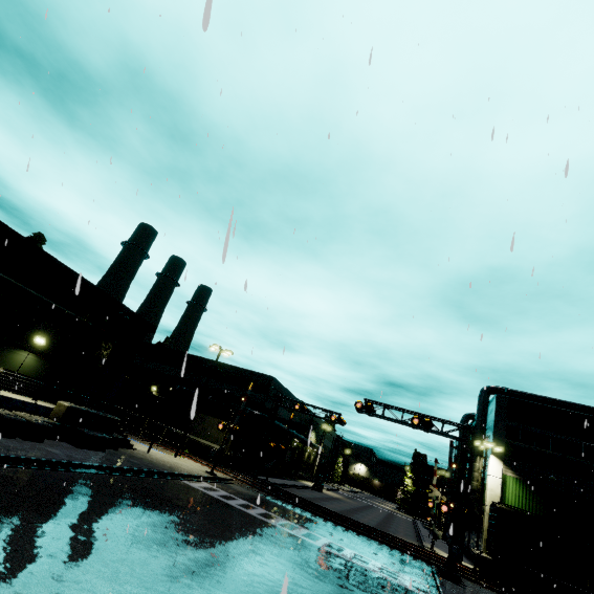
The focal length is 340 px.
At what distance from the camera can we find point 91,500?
11183mm

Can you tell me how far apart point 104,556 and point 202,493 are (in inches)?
477

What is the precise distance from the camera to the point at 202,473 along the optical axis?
964 inches

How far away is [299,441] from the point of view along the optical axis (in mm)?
50348

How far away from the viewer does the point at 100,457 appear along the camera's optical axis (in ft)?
55.6

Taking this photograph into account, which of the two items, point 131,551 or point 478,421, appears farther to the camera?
point 478,421

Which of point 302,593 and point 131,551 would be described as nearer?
point 131,551

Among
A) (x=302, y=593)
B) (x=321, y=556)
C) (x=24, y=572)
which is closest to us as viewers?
(x=24, y=572)

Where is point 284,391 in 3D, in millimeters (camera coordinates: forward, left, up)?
(44458, 1813, -12940)

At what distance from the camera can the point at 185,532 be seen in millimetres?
11485

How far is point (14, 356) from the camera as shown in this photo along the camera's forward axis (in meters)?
17.2

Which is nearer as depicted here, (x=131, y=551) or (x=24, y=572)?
(x=24, y=572)

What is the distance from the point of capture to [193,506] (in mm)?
15298

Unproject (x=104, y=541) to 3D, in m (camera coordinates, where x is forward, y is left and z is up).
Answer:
(8.56, 5.18, -6.59)

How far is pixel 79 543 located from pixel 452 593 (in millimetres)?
17319

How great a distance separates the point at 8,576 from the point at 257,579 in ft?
21.8

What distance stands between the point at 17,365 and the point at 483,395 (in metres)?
38.4

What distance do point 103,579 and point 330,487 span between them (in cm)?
6990

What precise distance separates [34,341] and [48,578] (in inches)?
609

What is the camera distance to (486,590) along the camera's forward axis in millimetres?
20062

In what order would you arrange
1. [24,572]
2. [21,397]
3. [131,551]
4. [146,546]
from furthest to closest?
[21,397] > [146,546] > [131,551] > [24,572]

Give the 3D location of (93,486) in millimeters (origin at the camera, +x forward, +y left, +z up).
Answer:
(12738, 8087, -7598)

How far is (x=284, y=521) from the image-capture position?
19.6m
